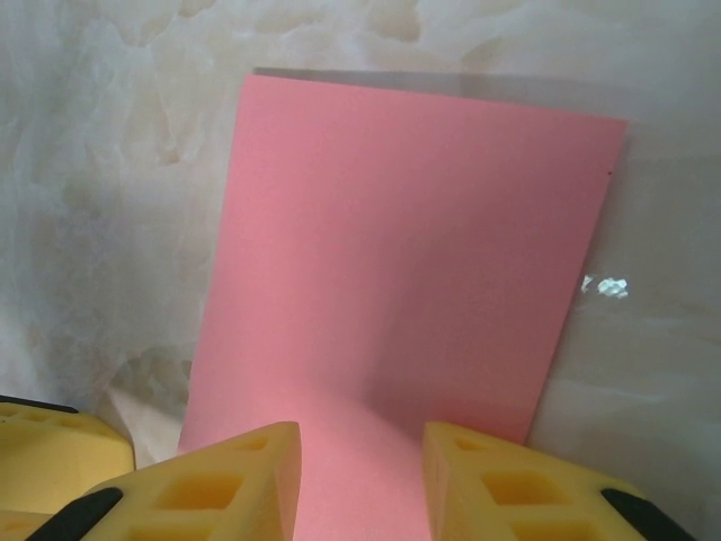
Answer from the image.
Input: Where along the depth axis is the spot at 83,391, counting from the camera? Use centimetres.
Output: about 18.9 cm
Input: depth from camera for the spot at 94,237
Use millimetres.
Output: about 176 mm
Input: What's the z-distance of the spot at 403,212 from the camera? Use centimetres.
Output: about 9.5 cm
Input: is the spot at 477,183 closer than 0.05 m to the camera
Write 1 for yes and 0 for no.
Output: 0
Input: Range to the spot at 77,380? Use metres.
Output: about 0.192 m
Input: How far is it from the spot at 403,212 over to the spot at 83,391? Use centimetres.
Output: about 17.2 cm
